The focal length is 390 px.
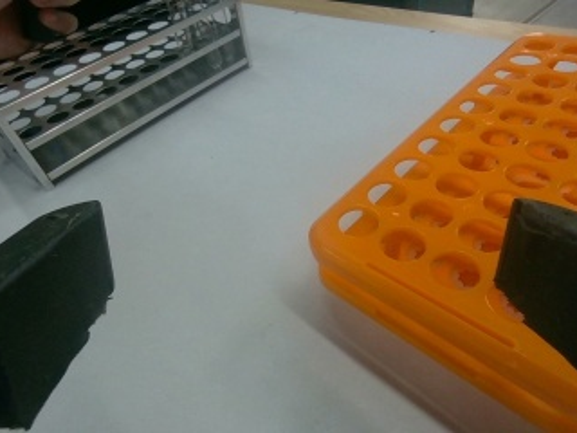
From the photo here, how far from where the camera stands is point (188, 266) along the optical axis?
0.24 m

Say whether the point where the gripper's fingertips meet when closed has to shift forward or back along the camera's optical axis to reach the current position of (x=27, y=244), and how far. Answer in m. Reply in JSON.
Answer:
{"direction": "back", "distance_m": 0.047}

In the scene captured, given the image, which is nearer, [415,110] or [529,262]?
[529,262]

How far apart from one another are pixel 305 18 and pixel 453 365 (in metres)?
0.48

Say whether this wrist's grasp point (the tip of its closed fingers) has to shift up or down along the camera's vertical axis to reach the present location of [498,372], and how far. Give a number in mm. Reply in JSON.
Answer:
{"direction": "down", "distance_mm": 47}

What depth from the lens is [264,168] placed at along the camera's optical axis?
11.59 inches

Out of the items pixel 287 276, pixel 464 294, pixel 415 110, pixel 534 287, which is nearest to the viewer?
pixel 534 287

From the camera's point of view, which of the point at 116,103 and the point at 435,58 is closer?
the point at 116,103

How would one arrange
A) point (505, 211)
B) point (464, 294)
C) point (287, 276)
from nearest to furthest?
point (464, 294)
point (505, 211)
point (287, 276)

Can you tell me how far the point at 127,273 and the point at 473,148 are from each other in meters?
0.21

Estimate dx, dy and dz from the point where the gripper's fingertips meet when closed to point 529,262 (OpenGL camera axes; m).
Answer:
(0.043, -0.003, 0.034)

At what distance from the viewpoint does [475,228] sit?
16.5 centimetres

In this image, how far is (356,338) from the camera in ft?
0.62

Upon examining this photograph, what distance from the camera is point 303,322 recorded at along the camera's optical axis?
199mm

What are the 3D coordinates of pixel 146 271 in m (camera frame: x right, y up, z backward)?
(-0.087, -0.034, -0.237)

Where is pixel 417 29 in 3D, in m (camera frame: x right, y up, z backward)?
(0.141, 0.205, -0.433)

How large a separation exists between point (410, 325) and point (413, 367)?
0.03m

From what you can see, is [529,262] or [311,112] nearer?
[529,262]

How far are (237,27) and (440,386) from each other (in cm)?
36.5

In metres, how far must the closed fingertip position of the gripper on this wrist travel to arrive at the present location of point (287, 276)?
0.11

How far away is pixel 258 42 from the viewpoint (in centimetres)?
47.2

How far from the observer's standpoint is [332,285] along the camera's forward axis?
0.19m

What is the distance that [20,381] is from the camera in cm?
5.8

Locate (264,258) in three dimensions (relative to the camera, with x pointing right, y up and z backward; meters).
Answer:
(-0.015, -0.025, -0.232)

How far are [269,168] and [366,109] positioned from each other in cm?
10.6

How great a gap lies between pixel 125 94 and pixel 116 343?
0.22m

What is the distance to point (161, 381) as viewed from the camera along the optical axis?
0.607ft
